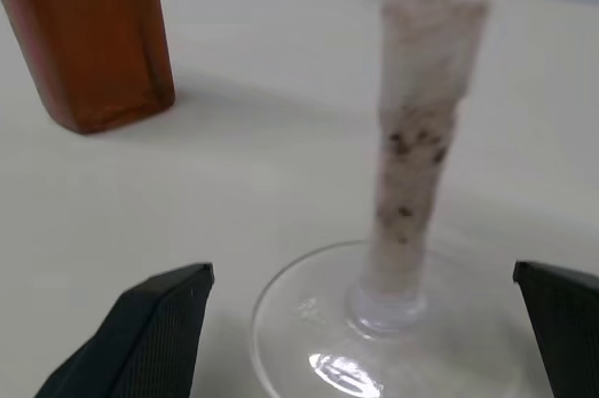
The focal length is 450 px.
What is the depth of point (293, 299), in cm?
12.6
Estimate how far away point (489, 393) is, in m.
0.10
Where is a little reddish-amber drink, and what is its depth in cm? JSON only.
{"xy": [91, 46], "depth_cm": 19.0}
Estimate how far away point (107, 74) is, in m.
0.20
